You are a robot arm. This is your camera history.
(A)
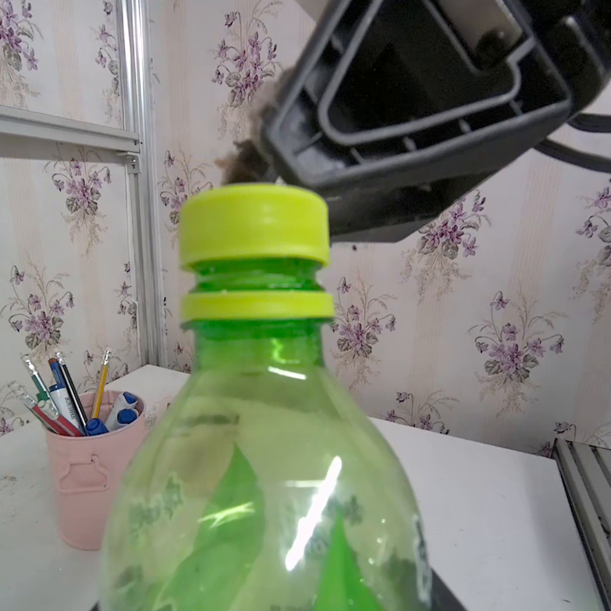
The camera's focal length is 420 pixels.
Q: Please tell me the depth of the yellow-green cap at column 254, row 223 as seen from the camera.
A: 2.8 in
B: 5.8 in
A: A: 2.8 in
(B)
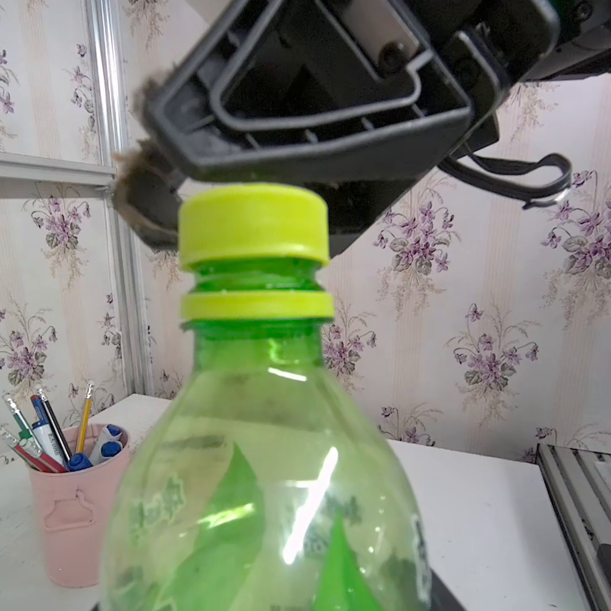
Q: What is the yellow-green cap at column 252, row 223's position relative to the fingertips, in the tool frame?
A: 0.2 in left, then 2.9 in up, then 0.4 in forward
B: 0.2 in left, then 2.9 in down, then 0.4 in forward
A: A: 0.2 in left, then 2.9 in up, then 0.4 in forward
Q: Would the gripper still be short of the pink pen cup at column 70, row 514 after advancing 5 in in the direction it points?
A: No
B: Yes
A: B: Yes
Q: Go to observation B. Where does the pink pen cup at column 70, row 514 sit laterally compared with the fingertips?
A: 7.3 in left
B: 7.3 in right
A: A: 7.3 in left
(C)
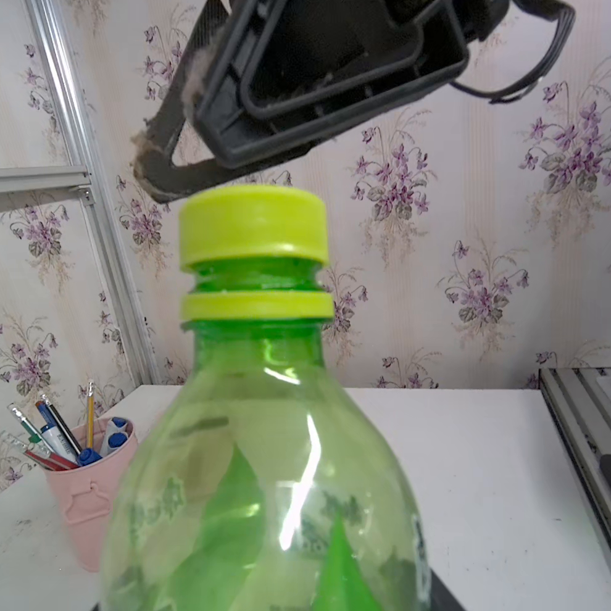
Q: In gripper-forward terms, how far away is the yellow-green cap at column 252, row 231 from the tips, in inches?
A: 0.4 in
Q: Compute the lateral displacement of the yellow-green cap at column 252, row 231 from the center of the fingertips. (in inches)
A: 0.2 in left
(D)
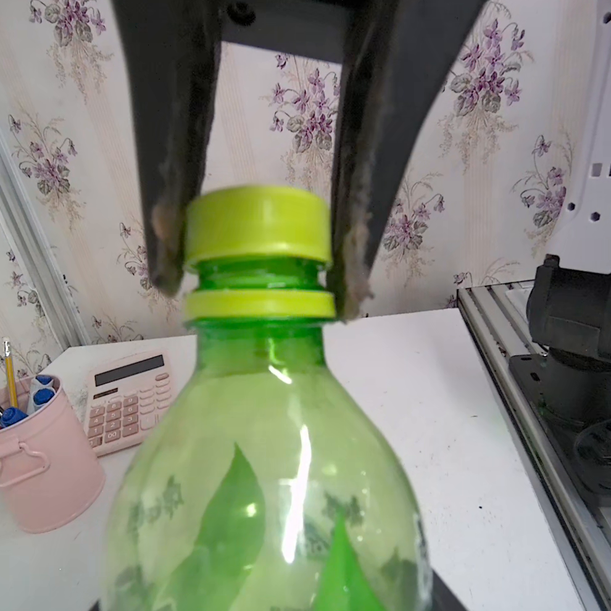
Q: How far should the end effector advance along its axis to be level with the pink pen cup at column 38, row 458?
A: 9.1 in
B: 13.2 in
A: A: 9.1 in
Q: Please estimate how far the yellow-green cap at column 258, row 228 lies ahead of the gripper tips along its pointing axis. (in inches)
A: 0.4 in
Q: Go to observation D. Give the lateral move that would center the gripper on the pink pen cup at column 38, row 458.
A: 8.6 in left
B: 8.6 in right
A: A: 8.6 in left
